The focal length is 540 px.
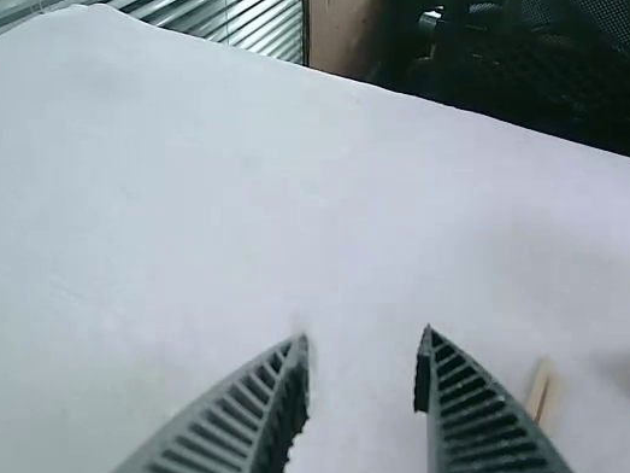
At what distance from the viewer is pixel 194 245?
1.096 feet

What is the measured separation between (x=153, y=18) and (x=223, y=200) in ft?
1.52

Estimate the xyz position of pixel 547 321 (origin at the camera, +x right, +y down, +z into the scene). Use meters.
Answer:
(0.127, 0.047, 0.293)

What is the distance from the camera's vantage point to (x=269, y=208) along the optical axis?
1.180ft

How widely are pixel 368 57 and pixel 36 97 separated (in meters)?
0.85

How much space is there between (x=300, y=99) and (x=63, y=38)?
0.826 ft

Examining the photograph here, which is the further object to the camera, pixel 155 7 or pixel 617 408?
pixel 155 7

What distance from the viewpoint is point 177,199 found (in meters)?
0.36

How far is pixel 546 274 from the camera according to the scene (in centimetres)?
31.9

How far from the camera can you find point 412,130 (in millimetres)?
430

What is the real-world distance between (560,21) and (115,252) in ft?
2.04

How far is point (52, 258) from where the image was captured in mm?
325

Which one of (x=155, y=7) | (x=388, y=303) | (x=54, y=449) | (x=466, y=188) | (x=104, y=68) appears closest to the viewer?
(x=54, y=449)

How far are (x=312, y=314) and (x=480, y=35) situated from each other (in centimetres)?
58.8

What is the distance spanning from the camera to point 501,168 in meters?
0.40

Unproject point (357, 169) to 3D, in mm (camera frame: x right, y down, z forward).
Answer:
(30, -48, 391)

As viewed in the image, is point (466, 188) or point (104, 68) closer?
point (466, 188)

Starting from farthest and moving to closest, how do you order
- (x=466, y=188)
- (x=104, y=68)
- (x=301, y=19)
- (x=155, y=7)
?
1. (x=301, y=19)
2. (x=155, y=7)
3. (x=104, y=68)
4. (x=466, y=188)

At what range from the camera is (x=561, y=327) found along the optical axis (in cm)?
29.0

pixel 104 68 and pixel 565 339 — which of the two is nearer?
pixel 565 339

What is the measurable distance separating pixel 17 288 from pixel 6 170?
11.7 centimetres

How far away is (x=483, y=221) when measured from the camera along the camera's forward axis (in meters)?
0.35

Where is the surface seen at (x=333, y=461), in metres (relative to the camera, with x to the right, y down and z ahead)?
(0.008, 0.098, 0.238)
